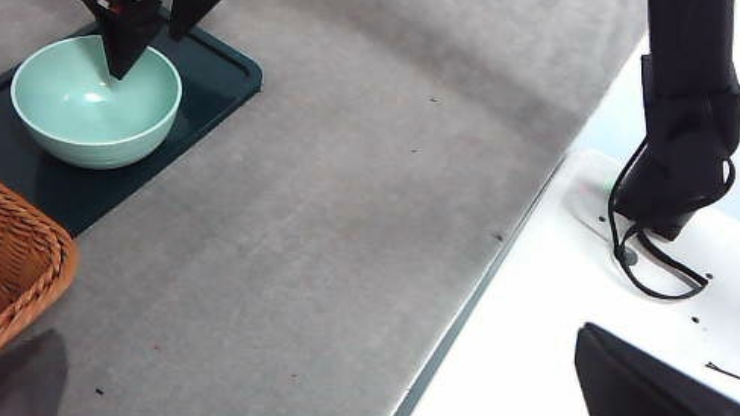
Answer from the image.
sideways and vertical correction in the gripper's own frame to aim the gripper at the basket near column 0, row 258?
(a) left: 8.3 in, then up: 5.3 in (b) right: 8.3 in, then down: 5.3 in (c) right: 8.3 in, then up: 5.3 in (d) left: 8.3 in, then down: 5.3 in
d
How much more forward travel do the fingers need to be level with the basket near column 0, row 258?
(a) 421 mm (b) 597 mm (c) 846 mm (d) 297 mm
d
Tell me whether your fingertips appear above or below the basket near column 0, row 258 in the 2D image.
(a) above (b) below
b
